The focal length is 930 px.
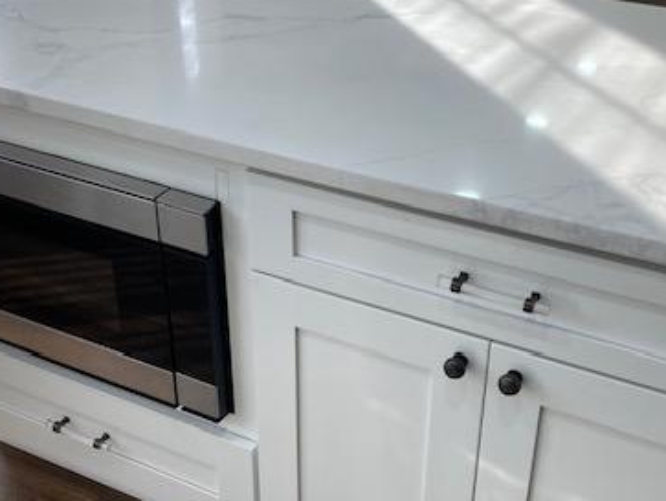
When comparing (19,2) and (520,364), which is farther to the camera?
(19,2)

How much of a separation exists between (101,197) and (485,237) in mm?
589

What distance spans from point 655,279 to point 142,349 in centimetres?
84

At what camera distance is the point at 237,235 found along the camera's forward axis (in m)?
1.35

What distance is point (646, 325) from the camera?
109cm

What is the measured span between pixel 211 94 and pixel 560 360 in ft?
2.02

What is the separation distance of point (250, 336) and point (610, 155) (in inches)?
23.7

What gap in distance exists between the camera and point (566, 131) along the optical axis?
124cm

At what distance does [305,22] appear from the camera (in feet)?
5.29

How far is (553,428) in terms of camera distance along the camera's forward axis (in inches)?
47.9

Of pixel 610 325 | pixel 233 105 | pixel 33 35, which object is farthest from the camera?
pixel 33 35

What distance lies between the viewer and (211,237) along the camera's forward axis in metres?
1.34

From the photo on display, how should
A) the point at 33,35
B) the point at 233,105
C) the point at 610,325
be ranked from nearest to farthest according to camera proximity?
the point at 610,325 < the point at 233,105 < the point at 33,35

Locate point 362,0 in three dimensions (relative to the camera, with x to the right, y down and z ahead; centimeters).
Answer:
(5, -45, 171)

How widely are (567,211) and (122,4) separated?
100 centimetres

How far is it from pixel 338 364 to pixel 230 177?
0.31 m

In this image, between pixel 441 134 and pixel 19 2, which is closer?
pixel 441 134

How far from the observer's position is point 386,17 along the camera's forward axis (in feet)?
5.36

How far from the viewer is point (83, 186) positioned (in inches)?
55.2

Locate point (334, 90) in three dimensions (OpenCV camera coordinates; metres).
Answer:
(0.00, -0.23, 1.36)

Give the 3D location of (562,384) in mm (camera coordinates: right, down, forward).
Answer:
(291, 170, 1169)

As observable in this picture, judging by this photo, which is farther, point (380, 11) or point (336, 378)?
point (380, 11)

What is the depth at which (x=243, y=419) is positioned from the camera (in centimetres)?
153
